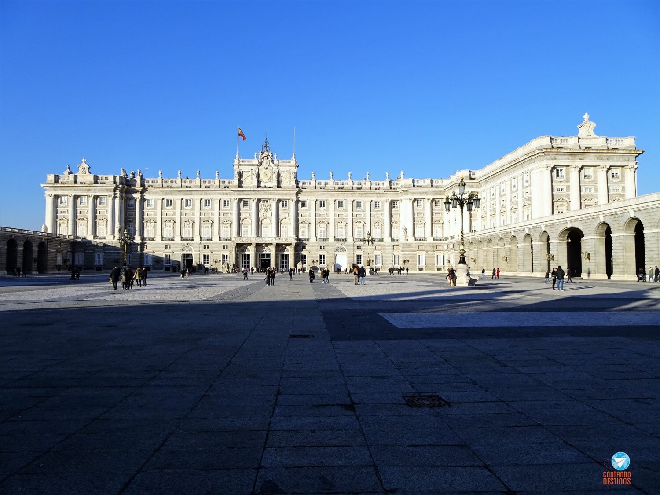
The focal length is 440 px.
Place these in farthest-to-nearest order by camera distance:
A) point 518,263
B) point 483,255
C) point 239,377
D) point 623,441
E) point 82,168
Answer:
point 82,168 > point 483,255 > point 518,263 > point 239,377 > point 623,441

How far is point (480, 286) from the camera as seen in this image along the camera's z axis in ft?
103

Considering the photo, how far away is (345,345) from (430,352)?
5.58 feet

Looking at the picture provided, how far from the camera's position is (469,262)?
69.2 meters

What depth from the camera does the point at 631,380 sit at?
6016 millimetres

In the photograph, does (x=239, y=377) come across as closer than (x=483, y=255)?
Yes

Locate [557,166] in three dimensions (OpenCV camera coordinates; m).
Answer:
(27.71, -9.80, 54.16)

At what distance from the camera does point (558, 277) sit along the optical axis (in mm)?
25281

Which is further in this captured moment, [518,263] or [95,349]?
[518,263]

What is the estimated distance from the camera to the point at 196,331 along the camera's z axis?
10.5 meters

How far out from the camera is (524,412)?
474 centimetres

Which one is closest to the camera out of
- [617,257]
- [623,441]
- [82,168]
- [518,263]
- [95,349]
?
[623,441]

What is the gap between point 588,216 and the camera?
4103cm

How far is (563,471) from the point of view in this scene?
3385mm

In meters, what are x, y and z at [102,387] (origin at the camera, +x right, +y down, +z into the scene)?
(-2.95, 1.82, 5.78)

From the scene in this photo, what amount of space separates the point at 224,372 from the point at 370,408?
2.58 m

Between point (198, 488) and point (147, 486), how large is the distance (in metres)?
0.36

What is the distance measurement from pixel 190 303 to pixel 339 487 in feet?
52.6

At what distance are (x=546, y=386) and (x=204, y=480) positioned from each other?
176 inches

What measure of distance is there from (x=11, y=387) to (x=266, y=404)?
345 cm

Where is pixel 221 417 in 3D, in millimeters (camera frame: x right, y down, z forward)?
(-1110, 1751, 4574)

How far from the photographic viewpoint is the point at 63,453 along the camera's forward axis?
12.1 ft
